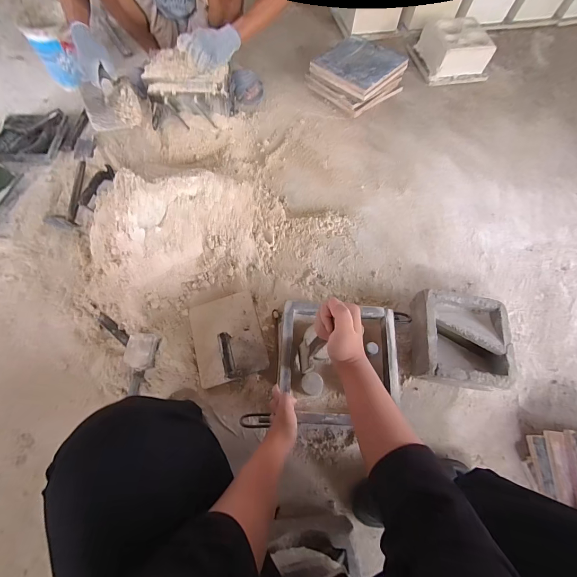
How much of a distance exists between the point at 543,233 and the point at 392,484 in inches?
35.34

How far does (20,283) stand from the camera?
2.488 ft

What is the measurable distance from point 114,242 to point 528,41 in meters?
1.689

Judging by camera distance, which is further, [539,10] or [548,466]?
[539,10]

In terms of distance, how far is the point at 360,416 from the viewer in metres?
0.379

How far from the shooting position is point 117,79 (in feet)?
2.745

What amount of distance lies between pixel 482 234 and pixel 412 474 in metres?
0.775

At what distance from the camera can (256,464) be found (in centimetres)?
41.1

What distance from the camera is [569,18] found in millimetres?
1197

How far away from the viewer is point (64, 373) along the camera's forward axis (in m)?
0.698

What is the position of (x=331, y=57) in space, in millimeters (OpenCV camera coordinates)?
(145, -789, 1016)

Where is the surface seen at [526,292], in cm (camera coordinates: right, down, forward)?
(63.9, 1.0, 81.0)

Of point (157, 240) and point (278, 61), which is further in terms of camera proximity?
point (278, 61)

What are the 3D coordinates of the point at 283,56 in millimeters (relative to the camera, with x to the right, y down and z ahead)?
(-21, -914, 1172)

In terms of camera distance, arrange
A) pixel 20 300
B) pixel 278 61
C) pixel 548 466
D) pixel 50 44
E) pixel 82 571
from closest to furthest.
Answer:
pixel 82 571, pixel 548 466, pixel 20 300, pixel 50 44, pixel 278 61

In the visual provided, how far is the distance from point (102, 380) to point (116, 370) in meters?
0.038

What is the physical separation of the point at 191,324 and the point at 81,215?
0.459m

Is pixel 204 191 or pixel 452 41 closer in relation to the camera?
pixel 204 191

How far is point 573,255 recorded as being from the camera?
2.743 ft

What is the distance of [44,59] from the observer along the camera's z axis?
94.7 cm

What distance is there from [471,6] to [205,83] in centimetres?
112.4

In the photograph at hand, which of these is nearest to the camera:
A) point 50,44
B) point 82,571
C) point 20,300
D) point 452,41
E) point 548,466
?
point 82,571

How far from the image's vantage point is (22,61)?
112.5 cm
